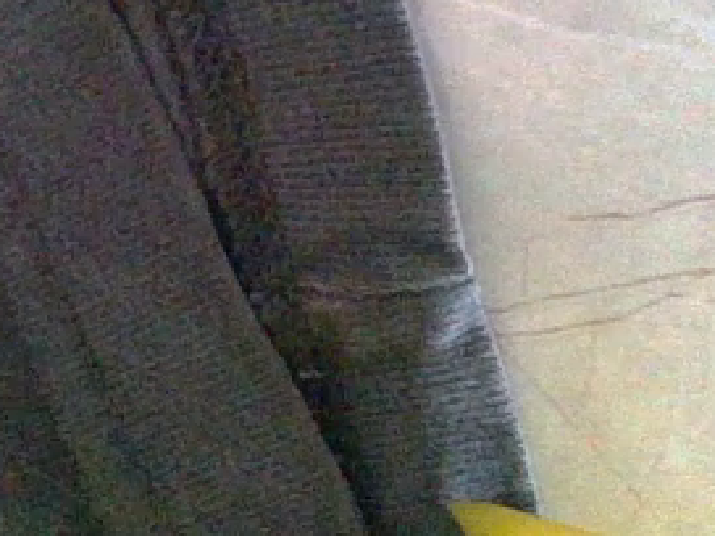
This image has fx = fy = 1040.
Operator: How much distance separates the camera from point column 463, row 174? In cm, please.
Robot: ~8.8 cm
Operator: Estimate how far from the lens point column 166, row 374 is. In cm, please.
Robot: ~9.4 cm
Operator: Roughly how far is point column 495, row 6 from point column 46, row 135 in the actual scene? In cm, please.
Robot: ~4.1 cm
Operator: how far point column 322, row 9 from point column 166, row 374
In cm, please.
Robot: ~3.6 cm
